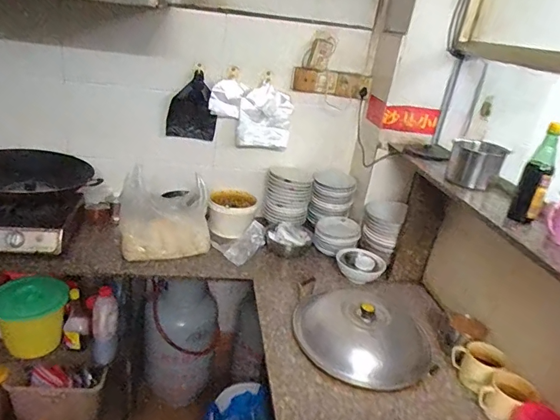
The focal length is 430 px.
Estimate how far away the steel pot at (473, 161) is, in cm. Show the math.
Edges: (452, 140), (508, 154)
Physical span: about 16.7 cm
Span in pixels = sqrt((508 - 452)^2 + (154 - 140)^2) = 58 px
Distance = focal length * physical span / span in pixels = 430 * 16.7 / 58 = 123.8 cm
